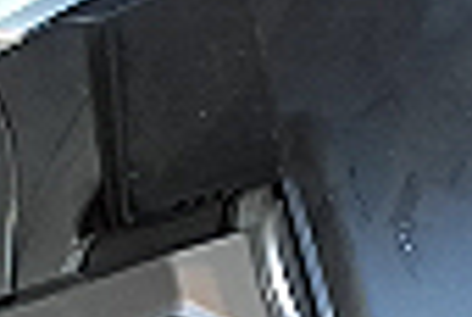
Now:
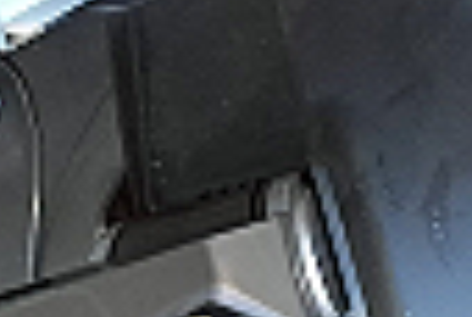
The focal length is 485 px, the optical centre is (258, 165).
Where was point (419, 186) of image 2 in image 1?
[388, 198]
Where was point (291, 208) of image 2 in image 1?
[261, 219]
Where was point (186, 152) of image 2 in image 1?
[162, 163]
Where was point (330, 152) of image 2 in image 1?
[302, 165]
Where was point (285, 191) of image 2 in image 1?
[257, 203]
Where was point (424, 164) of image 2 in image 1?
[394, 176]
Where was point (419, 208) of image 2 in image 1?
[388, 220]
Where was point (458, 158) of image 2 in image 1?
[426, 171]
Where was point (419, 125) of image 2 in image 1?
[389, 138]
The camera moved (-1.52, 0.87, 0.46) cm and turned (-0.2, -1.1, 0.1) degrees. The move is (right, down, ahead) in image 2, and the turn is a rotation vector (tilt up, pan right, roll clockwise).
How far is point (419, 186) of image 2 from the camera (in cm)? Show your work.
Same point in image 1: (388, 198)
Lens distortion: small
With the camera's turn undone = (388, 198) rotated by (0.2, 1.1, -0.1) degrees = (398, 196)
Parallax in x = 398 - 419 = -21 px
Pixels from centre = 398 - 258 = 140 px
Depth = (focal length * move right - pixels from centre * move ahead) / parallax = (485 * (-1.52) - 140 * 0.46) / (-21) = (-737.2 - 64.4) / (-21) = -801.6 / (-21) = 38.2 cm
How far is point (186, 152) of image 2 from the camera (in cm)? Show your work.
Same point in image 1: (162, 163)
Lens distortion: small
With the camera's turn undone = (162, 163) rotated by (0.2, 1.1, -0.1) degrees = (172, 161)
Parallax in x = 172 - 186 = -14 px
Pixels from centre = 172 - 258 = -86 px
Depth = (focal length * move right - pixels from centre * move ahead) / parallax = (485 * (-1.52) - (-86) * 0.46) / (-14) = (-737.2 - (-39.56)) / (-14) = -697.64 / (-14) = 49.8 cm
